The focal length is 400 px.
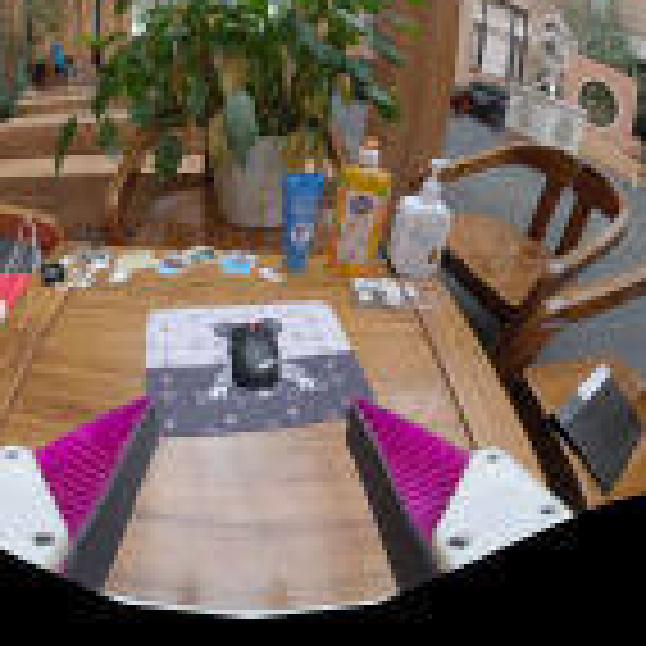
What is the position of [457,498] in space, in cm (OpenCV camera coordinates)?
(3.7, 4.8, 9.5)

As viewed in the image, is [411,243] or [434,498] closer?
[434,498]

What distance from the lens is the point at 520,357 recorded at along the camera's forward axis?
78.4cm

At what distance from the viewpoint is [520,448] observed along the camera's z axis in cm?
42.1

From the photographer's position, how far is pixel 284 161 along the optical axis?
3.033 ft

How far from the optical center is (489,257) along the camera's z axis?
3.793 feet

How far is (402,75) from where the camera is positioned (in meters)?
1.38

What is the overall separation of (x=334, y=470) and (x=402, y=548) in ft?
0.99

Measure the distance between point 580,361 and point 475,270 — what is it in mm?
412

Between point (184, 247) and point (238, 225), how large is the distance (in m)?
0.19

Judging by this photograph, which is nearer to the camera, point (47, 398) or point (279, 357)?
point (47, 398)

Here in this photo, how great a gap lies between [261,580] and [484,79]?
8.59 m

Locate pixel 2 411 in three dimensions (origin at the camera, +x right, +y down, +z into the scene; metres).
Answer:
(-0.341, 0.117, 0.325)

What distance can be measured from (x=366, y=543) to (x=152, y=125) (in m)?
1.02

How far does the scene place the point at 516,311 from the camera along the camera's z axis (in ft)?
3.07

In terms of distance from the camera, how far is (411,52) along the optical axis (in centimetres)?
132.4

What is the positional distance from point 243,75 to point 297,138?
0.21 m

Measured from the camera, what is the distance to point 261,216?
3.351 feet

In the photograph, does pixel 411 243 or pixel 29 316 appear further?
pixel 411 243

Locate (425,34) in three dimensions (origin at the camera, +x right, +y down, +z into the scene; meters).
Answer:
(0.484, -1.137, 1.276)

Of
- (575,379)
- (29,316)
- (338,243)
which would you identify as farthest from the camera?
(575,379)

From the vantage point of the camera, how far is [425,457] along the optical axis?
122mm

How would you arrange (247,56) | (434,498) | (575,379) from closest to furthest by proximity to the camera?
1. (434,498)
2. (575,379)
3. (247,56)
